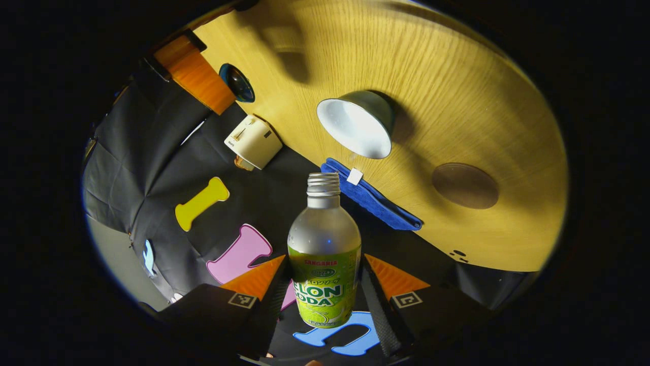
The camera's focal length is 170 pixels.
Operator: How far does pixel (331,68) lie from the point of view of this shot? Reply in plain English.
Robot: The camera sees pixel (331,68) at a depth of 0.129m.
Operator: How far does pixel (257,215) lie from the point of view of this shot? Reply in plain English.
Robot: The camera sees pixel (257,215) at a depth of 0.570m.
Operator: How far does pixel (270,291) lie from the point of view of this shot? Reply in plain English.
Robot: The camera sees pixel (270,291) at a depth of 0.076m.
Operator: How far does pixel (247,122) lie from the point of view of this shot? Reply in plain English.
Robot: The camera sees pixel (247,122) at a depth of 0.580m.
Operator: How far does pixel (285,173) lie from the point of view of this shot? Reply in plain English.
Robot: The camera sees pixel (285,173) at a depth of 0.636m.
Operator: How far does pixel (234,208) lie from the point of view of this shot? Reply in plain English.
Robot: The camera sees pixel (234,208) at a depth of 0.575m.
